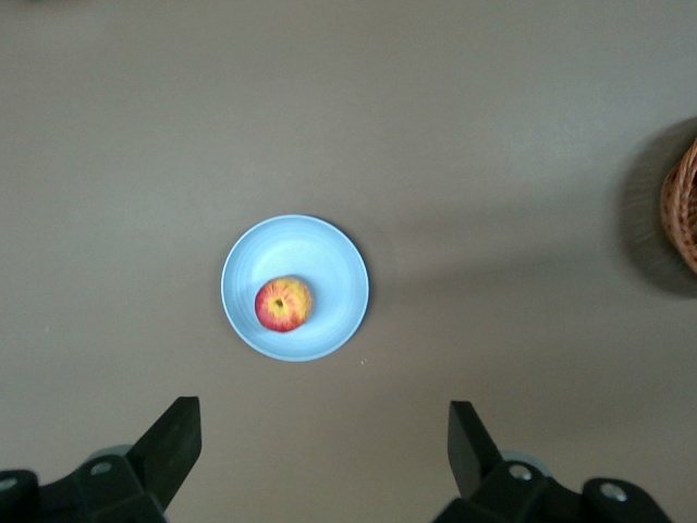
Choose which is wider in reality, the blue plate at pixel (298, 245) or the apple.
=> The blue plate.
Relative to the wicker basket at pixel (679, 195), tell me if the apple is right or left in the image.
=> Left.
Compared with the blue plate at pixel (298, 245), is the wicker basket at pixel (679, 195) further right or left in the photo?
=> Right.
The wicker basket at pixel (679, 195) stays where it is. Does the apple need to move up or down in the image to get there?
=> Up.
